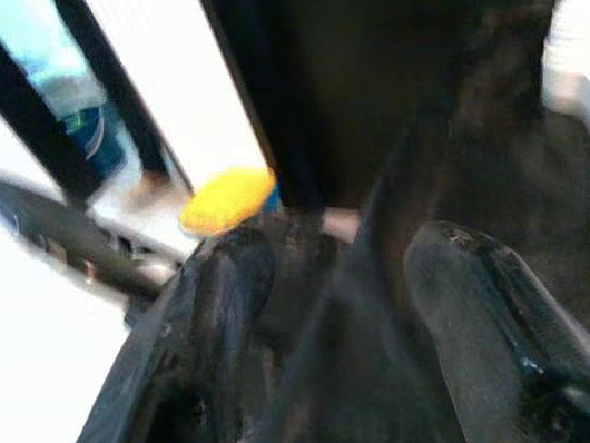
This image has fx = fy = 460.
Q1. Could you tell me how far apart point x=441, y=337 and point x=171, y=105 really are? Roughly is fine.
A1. approx. 0.91 m

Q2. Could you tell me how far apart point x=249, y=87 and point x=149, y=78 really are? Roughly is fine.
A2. approx. 0.22 m

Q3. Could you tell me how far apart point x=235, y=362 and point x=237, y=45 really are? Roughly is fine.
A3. approx. 0.82 m

